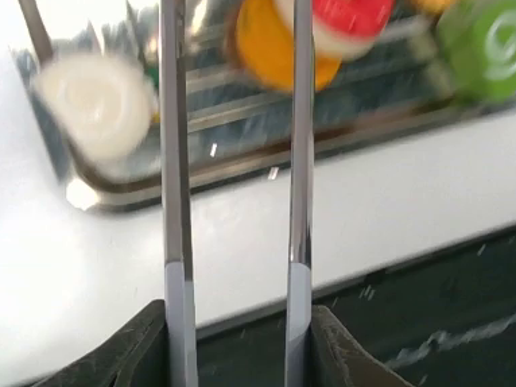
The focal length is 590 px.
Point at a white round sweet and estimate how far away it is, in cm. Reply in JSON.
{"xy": [90, 86], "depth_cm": 29.5}
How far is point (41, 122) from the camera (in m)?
0.33
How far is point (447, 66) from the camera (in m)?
0.36
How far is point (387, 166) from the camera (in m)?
0.38
